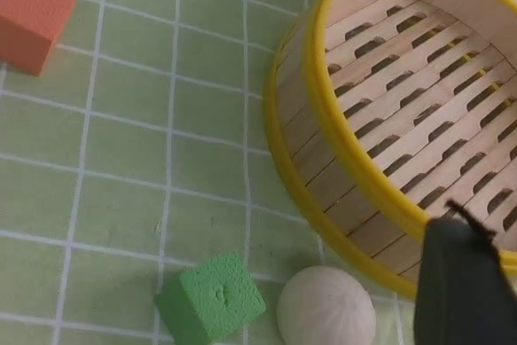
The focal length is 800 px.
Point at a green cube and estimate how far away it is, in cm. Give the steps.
Position in the image: (208, 300)
Opposite edges: (166, 325), (252, 280)
Span in the image = sqrt((252 - 166)^2 + (325 - 280)^2) = 97 px
Real span ≈ 4.7 cm
Distance from the camera = focal length * real span / span in the image = 800 * 4.7 / 97 = 38.8 cm
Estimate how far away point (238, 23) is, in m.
0.531
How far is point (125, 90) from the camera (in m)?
0.462
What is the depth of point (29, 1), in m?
0.422
